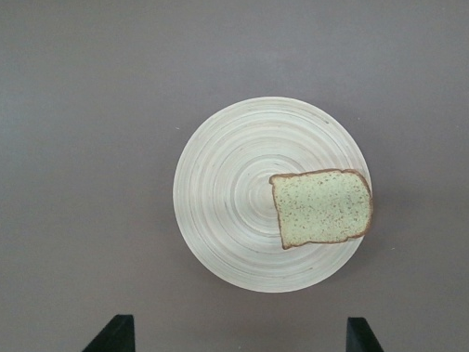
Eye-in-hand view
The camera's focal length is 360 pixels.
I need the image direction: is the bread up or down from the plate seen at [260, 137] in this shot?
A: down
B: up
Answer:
A
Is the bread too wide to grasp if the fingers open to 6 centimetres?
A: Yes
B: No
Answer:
A
